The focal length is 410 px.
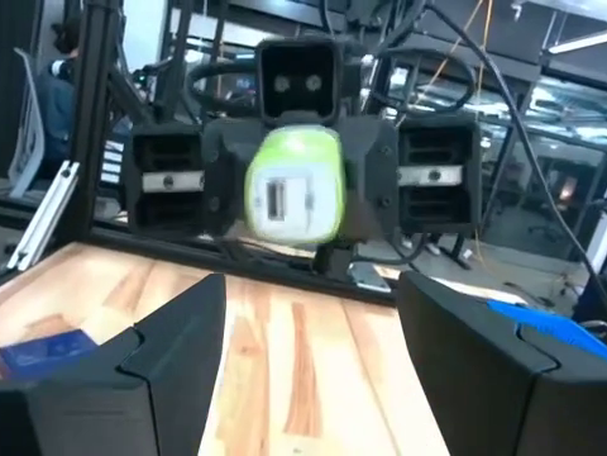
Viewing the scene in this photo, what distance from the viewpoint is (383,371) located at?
42.5cm

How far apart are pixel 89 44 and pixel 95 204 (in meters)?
0.198

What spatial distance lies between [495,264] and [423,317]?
4.973 metres

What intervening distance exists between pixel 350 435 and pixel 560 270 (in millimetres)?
5535

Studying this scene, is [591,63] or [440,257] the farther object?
[591,63]

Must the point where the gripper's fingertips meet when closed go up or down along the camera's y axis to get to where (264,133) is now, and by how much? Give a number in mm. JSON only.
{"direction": "up", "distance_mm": 65}

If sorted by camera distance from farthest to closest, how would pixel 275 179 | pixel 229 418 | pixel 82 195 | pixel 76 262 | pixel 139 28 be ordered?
pixel 139 28 > pixel 82 195 > pixel 76 262 > pixel 229 418 > pixel 275 179

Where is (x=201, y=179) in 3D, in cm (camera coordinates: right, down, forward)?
(-5.6, -2.7, 22.3)

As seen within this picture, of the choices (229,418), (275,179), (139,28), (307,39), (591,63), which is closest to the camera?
(275,179)

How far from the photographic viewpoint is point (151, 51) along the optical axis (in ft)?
13.363

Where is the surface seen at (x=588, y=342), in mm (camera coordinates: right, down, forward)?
(340, 137, 505)

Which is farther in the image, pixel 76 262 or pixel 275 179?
pixel 76 262

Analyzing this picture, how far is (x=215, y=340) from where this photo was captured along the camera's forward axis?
93 millimetres

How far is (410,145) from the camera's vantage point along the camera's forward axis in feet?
0.738

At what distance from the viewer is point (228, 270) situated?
0.564 metres

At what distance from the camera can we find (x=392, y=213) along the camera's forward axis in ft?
0.678

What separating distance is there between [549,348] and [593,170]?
6169 mm

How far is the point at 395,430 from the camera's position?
339mm

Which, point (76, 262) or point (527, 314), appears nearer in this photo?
point (76, 262)

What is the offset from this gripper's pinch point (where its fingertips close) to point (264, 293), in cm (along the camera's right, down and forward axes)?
(-5.6, 6.7, 42.8)

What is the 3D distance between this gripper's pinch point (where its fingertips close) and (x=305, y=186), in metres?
0.032

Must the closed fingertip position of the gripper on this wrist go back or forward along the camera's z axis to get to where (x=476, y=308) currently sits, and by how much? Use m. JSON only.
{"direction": "back", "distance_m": 0.027}

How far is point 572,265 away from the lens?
5.007 m

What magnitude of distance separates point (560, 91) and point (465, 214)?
5754 millimetres

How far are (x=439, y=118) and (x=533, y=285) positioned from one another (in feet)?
14.687

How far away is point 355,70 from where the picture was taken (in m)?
0.235

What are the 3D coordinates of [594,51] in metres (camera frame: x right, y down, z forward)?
(3.358, -2.036, 4.849)
